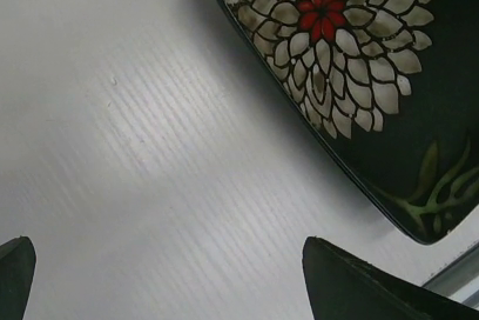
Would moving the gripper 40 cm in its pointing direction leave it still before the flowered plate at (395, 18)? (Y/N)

N

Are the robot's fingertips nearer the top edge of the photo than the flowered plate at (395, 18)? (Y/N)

N.

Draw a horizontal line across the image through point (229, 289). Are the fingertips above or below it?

In the image, the fingertips are above point (229, 289).

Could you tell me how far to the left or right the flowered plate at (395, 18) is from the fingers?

Best guess: 13 cm right.

